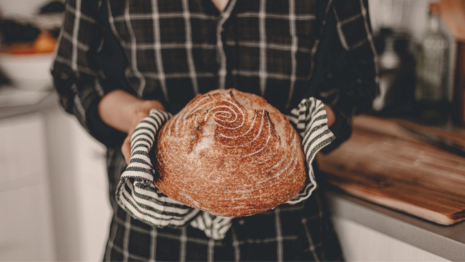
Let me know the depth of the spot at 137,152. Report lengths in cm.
90.9 centimetres.
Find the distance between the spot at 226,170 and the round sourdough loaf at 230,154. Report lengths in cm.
2.5 centimetres.
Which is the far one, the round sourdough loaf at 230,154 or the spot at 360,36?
The spot at 360,36.
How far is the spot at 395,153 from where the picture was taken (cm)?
131.5 centimetres.
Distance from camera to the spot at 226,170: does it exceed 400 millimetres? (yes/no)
Yes.
